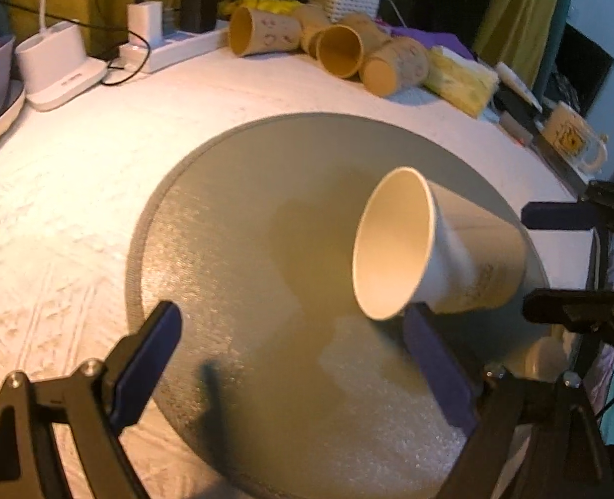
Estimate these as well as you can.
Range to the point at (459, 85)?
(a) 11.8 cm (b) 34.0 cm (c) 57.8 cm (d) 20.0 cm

b

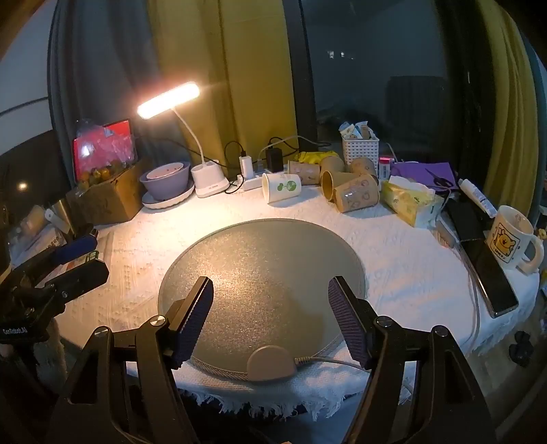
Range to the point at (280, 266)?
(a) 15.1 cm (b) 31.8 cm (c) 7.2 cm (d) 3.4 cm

b

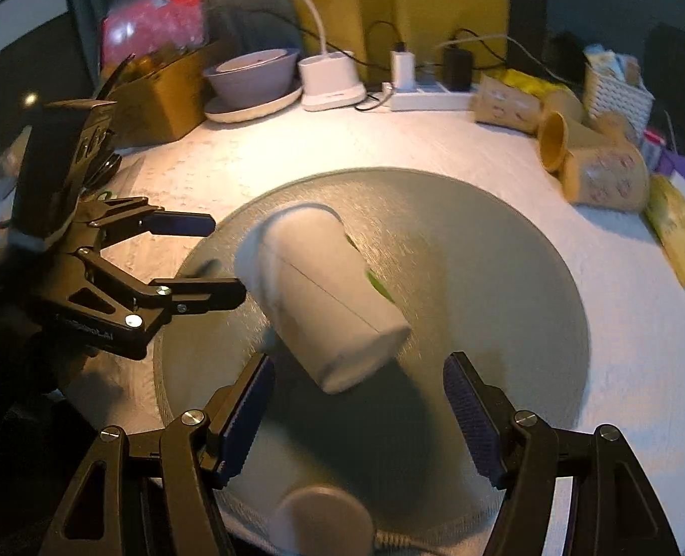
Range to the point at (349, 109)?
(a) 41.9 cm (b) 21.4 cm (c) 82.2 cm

a

